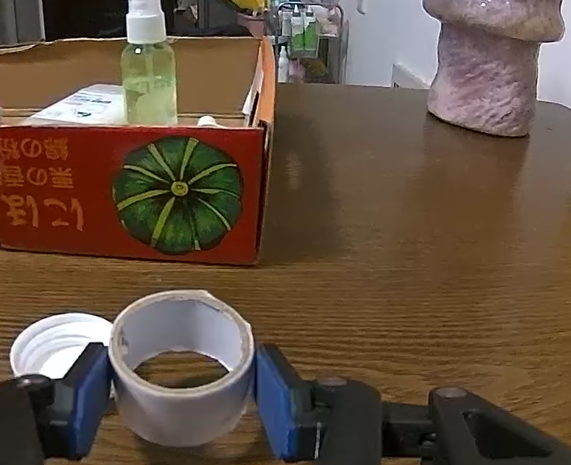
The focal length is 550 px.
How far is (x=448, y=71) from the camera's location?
0.477 m

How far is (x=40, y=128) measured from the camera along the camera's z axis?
22.0 cm

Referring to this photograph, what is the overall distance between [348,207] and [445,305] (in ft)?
0.326

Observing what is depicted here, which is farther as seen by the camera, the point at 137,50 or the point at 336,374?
the point at 137,50

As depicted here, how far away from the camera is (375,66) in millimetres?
1624

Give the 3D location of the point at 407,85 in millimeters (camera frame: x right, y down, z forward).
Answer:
(320, -365, 1342)

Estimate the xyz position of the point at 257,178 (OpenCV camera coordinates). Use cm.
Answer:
(-1.2, -2.3, 23.8)

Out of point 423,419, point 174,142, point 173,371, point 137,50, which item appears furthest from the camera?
point 137,50

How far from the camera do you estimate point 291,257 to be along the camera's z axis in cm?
27.5

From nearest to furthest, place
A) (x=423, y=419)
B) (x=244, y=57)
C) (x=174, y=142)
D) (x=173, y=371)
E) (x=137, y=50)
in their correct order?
1. (x=423, y=419)
2. (x=173, y=371)
3. (x=174, y=142)
4. (x=137, y=50)
5. (x=244, y=57)

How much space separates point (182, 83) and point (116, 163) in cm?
22.5

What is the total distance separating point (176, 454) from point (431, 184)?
264 millimetres

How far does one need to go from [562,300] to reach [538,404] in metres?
0.082

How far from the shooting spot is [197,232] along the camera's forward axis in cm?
25.1

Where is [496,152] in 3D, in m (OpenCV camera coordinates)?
(0.181, -0.066, 0.440)

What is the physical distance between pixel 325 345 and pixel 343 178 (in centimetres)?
16.4

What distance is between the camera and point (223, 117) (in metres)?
0.449

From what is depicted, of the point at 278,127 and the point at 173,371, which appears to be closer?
the point at 173,371

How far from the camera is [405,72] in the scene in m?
1.353

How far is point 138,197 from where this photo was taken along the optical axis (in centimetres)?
24.0

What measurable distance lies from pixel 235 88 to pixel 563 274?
290mm

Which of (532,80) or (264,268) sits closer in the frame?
(264,268)

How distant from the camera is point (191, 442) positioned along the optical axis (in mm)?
127
